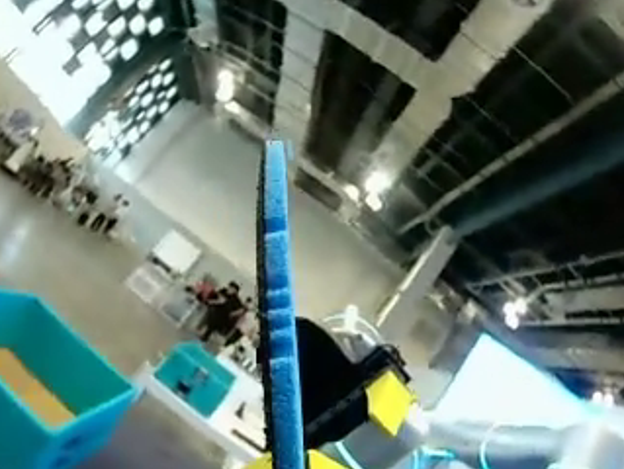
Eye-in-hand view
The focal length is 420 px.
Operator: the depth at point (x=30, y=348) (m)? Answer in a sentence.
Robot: The camera sees point (x=30, y=348) at a depth of 0.67 meters.
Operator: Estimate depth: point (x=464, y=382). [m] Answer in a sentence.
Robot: Looking through the camera, point (x=464, y=382) is about 1.94 meters away.
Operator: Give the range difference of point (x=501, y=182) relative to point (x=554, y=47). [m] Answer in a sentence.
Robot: The depth gap between point (x=554, y=47) and the farther point (x=501, y=182) is 1.94 meters.
